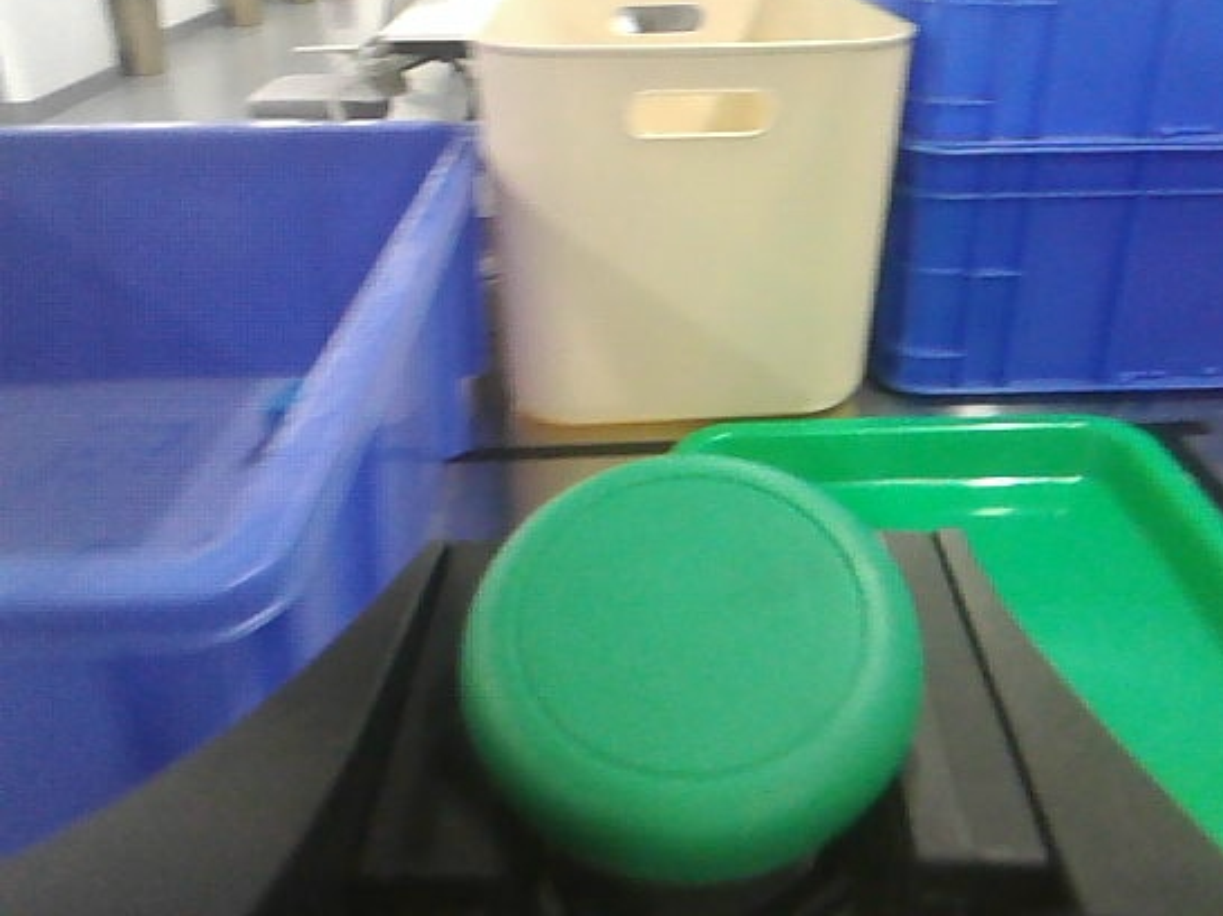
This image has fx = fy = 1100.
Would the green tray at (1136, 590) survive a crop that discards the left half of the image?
yes

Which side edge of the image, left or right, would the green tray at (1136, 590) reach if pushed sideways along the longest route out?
left

